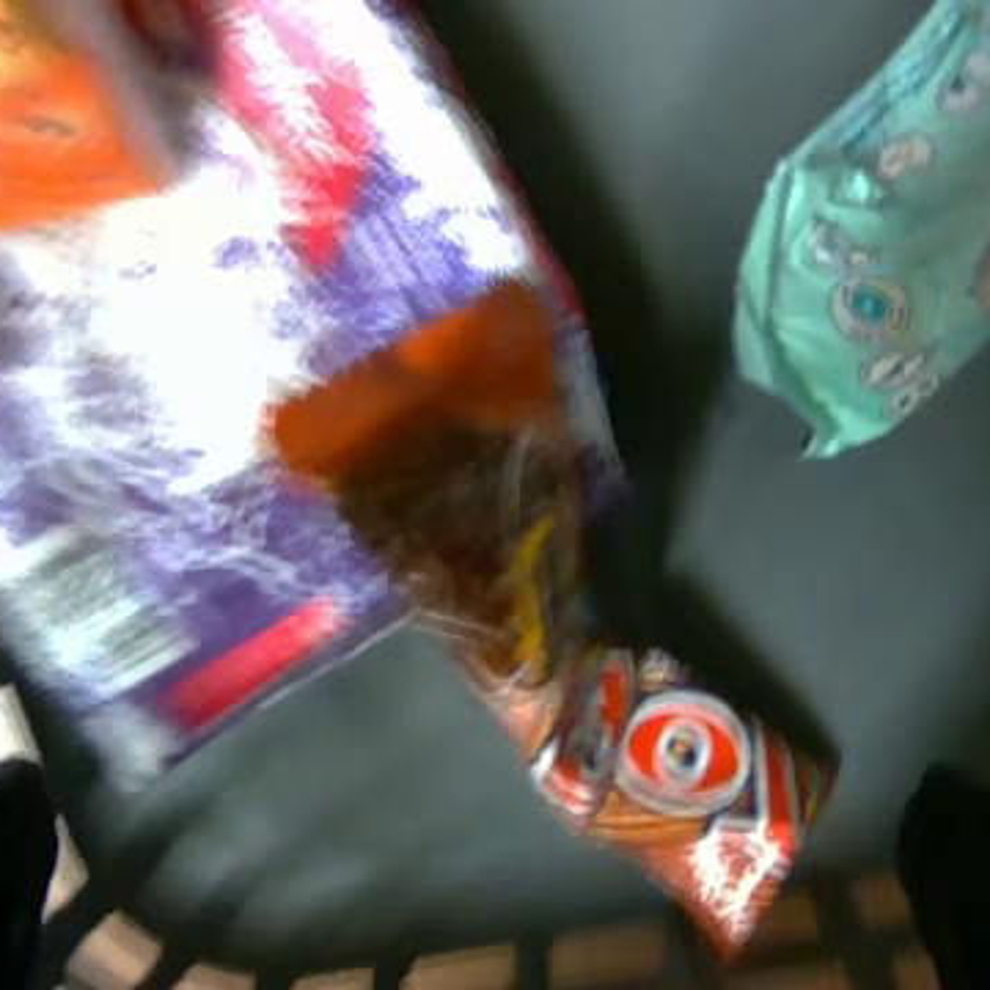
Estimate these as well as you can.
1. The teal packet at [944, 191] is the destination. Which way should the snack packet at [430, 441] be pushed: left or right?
right
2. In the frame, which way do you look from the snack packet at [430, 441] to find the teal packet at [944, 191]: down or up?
up
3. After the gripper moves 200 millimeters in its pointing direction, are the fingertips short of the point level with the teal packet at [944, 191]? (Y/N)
N
